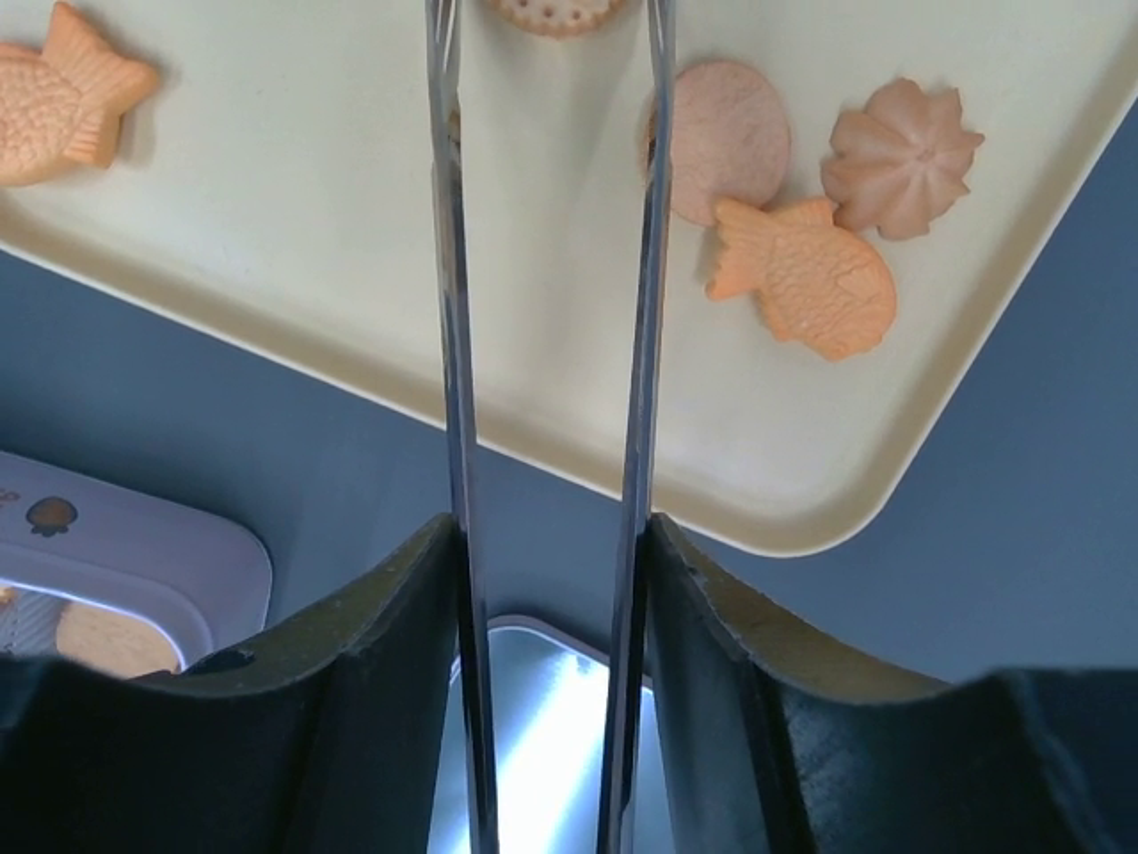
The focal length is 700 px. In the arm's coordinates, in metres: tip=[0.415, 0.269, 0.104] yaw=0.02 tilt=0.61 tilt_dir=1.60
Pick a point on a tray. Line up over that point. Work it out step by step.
Tray: pixel (258, 214)
Where the gripper would land: (556, 429)
Offset right in the picture ≈ -0.091 m
Offset up in the picture ≈ 0.067 m
Picture right, in the arm's axes = (cos(yaw), sin(yaw)) = (cos(0.02), sin(0.02)) = (1.000, 0.020)
Picture up, in the arm's axes = (-sin(yaw), cos(yaw)) = (-0.020, 1.000)
Move = offset right · picture right + offset up · picture up = -0.091 · (1.000, 0.020) + 0.067 · (-0.020, 1.000) = (-0.092, 0.065) m
New position = tip + move = (0.415, 0.269) + (-0.092, 0.065) = (0.323, 0.334) m
Length of the move = √((-0.092)² + 0.065²) = 0.113 m
Lined up before the move (within 0.02 m)? 0.113 ≥ 0.02, so no
